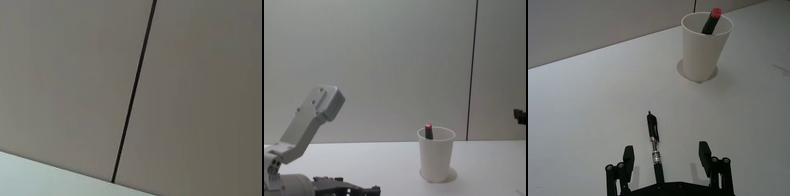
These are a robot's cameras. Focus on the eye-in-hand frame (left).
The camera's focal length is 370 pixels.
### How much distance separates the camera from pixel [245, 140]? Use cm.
Its depth is about 46.0 centimetres.

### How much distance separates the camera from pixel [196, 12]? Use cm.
Its depth is about 40.9 centimetres.

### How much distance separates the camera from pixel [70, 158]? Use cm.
Its depth is about 51.6 centimetres.

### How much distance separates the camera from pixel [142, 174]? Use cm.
Its depth is about 50.6 centimetres.

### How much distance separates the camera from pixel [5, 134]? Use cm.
Its depth is about 51.9 centimetres.

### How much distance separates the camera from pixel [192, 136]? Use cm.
Its depth is about 47.0 centimetres.

